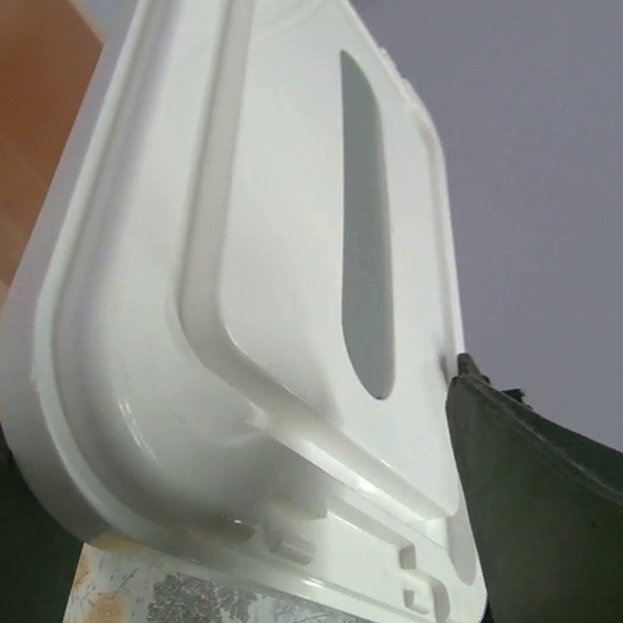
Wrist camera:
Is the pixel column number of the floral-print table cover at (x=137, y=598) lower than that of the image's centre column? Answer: Yes.
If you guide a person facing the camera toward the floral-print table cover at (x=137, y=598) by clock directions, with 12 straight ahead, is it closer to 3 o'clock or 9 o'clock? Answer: 3 o'clock.
